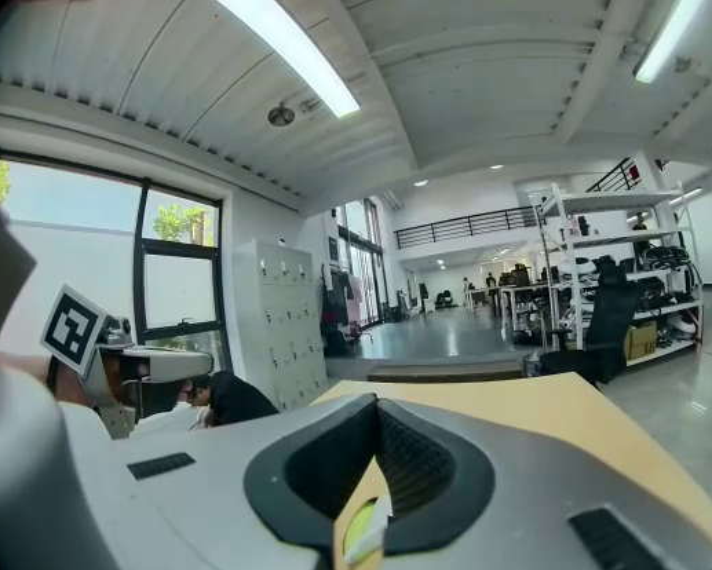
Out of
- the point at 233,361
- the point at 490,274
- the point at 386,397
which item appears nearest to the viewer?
the point at 386,397

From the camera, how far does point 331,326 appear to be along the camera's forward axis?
10.325 feet

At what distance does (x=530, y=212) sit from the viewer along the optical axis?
3350mm

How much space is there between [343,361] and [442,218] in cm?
355.6

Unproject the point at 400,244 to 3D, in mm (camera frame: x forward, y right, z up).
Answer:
(4636, 992, 936)

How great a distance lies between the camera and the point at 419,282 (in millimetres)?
4950

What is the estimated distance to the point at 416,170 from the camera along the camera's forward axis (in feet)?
7.568

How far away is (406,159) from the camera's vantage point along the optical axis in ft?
7.034

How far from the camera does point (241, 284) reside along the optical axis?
200.4cm

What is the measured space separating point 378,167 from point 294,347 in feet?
7.786

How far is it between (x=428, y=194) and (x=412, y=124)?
2.809 meters

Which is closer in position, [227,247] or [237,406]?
[237,406]

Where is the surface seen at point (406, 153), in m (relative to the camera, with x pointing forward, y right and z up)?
(2.029, 0.522, 1.442)

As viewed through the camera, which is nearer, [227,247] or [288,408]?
[288,408]

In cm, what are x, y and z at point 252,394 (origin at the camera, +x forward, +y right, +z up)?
(116.9, -66.8, -67.9)

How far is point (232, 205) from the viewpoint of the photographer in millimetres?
2153

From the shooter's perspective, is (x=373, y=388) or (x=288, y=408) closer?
(x=373, y=388)

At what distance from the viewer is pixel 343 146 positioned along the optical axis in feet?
6.831

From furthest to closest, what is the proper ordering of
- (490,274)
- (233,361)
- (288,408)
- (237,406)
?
(490,274) > (233,361) > (288,408) > (237,406)

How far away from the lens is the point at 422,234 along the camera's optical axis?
4.375 metres

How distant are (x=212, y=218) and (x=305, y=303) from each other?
5.023 feet

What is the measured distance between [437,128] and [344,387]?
2484mm

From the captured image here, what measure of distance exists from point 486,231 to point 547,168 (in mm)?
2089
